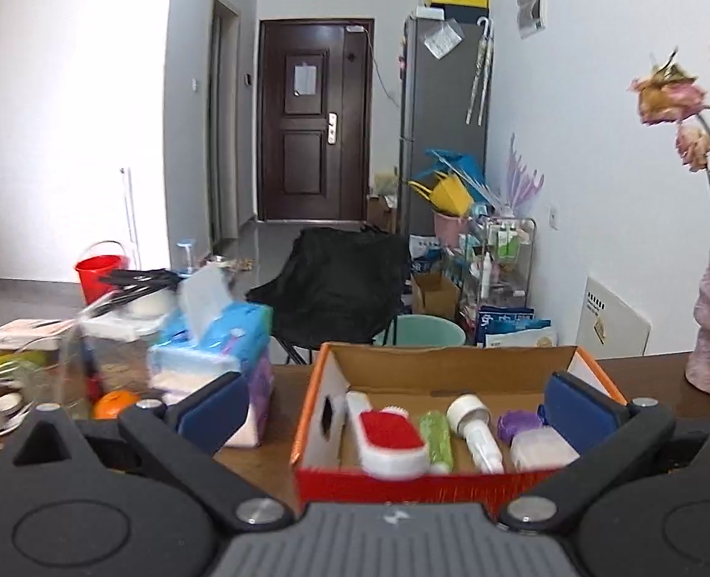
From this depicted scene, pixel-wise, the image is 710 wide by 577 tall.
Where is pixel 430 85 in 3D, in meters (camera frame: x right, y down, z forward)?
(0.480, -1.331, 2.824)

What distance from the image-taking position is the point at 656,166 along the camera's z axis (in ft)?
3.549

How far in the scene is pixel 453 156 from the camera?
2635 mm

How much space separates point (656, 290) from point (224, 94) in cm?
379.5

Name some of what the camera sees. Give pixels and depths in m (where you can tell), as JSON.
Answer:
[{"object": "open cardboard box", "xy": [451, 366], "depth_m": 0.580}, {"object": "clear case", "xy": [541, 450]}, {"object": "purple lid", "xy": [516, 422], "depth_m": 0.480}, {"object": "white spray bottle", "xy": [479, 434], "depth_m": 0.470}, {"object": "red-and-white brush", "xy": [391, 441], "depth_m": 0.367}, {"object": "green bottle", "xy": [438, 441]}]

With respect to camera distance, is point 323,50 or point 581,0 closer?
point 581,0

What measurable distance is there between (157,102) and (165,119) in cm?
11.3

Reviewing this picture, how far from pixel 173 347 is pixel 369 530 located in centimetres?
43.4

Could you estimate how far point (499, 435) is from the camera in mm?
496

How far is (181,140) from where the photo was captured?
2.818m

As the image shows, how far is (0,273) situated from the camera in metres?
2.806

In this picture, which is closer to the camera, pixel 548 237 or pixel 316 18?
pixel 548 237

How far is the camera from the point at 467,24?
265.8 centimetres

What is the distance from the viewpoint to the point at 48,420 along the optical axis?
80 millimetres

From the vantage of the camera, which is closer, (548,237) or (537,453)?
(537,453)

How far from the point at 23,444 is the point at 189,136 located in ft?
10.719

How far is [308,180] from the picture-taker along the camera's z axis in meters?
4.767

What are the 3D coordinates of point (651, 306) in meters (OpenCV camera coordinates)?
(0.836, 0.061, 1.126)
